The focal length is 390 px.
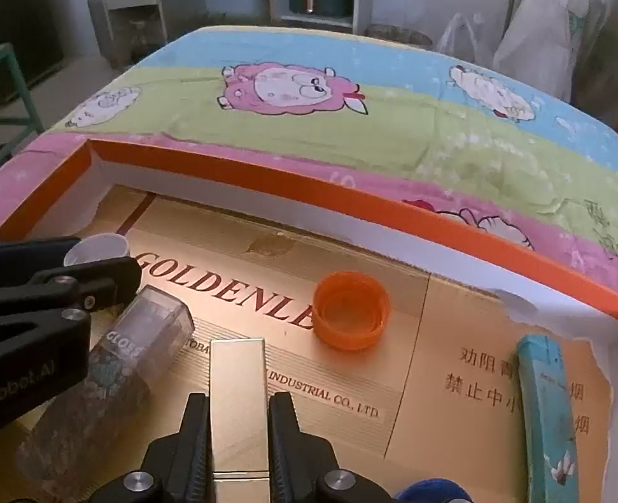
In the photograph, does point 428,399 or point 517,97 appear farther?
point 517,97

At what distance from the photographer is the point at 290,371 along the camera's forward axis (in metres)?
0.136

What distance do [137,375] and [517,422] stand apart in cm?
14.1

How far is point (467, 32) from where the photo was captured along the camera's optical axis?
919 millimetres

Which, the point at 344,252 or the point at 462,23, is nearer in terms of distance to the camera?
the point at 344,252

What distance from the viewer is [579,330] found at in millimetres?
150

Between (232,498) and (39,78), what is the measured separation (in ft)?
9.115

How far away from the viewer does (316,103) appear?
280 millimetres

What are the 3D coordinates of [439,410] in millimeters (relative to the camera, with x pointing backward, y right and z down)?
(-130, 49, 55)

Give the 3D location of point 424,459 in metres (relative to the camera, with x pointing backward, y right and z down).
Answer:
(-0.117, 0.042, 0.068)

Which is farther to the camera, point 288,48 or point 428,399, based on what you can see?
point 288,48

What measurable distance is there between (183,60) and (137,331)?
324 millimetres

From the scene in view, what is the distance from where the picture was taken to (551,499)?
0.314ft

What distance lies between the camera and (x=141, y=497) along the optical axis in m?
0.060

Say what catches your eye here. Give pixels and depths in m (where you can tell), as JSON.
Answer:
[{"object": "teal flat box", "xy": [548, 435], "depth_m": 0.112}, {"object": "clear glitter-filled tube", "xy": [117, 371]}, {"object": "blue cap", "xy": [432, 489], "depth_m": 0.096}, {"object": "orange cap", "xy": [351, 310], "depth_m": 0.152}, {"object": "gold rectangular case", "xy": [238, 415], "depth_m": 0.105}]

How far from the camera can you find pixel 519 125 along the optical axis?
0.297m

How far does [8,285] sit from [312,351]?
125mm

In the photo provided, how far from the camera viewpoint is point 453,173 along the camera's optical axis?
232mm
